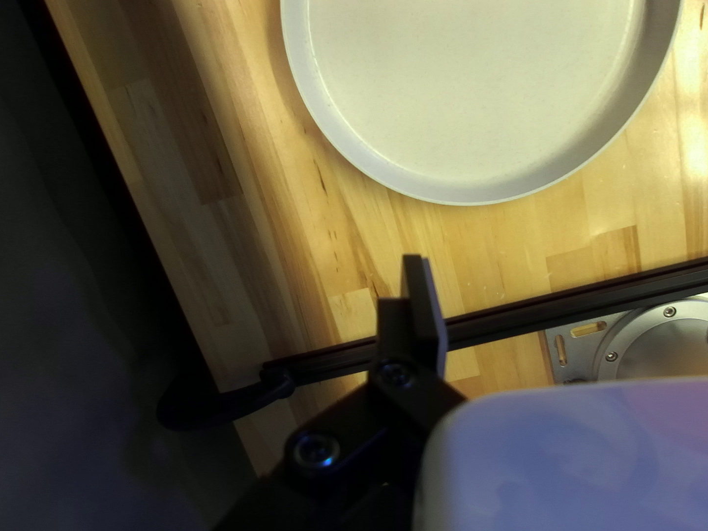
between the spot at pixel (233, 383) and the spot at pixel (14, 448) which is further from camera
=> The spot at pixel (233, 383) is farther.
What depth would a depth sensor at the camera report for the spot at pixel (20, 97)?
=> It's 17.7 in away.
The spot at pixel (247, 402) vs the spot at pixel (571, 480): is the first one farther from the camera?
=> yes
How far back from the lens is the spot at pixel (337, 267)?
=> 16.3 in, roughly.
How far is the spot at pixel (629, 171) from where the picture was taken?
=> About 14.9 in.
